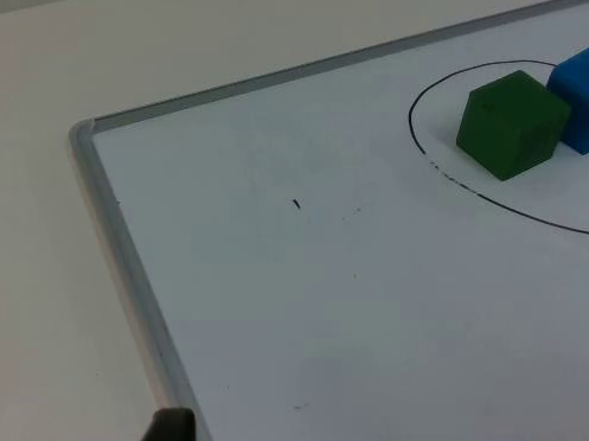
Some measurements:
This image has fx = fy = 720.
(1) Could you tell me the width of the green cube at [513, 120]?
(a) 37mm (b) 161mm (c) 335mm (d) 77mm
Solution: d
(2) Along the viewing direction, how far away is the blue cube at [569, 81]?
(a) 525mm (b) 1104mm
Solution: a
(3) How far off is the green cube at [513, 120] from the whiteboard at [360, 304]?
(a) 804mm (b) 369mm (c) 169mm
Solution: c
